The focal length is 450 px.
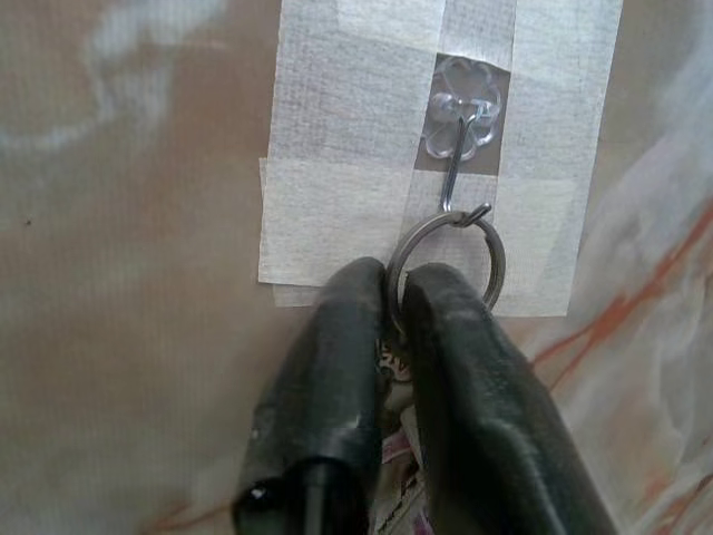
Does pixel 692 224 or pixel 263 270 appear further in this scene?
pixel 692 224

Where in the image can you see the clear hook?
(459, 151)

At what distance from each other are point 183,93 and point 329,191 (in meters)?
0.036

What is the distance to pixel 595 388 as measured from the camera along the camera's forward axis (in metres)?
0.168

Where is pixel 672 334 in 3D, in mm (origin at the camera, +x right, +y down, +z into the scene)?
(131, 28, 178)

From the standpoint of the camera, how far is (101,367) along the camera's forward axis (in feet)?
0.313

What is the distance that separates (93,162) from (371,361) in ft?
0.209

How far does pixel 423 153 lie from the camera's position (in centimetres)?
10.8

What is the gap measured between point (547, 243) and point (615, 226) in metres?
0.028

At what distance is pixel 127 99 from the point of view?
0.082m

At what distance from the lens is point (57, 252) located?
85 millimetres

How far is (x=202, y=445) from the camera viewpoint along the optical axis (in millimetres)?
110

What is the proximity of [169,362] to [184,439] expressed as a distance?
0.022 meters

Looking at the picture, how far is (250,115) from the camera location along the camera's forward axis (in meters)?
0.091

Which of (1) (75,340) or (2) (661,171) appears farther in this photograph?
(2) (661,171)

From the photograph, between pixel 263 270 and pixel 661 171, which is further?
pixel 661 171

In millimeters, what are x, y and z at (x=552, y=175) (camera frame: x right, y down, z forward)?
(56, -25, 122)

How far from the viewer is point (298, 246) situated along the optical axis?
0.339 feet
